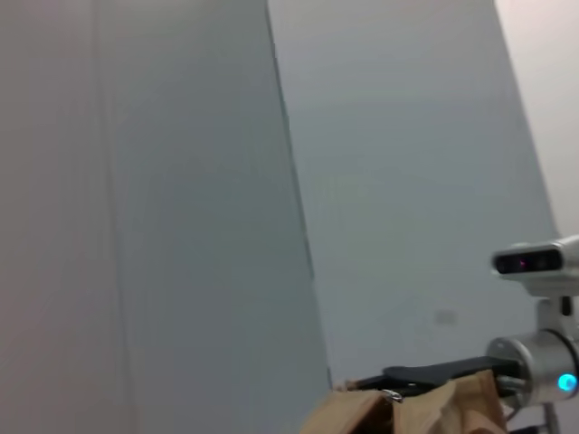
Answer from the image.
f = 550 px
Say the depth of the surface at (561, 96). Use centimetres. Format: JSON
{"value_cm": 124.7}
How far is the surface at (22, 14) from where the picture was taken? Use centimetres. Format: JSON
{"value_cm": 65.2}
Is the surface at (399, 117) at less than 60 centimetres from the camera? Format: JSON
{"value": false}
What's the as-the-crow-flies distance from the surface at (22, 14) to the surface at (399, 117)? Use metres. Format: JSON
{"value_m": 0.623}
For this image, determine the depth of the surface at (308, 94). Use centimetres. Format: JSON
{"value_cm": 103.7}
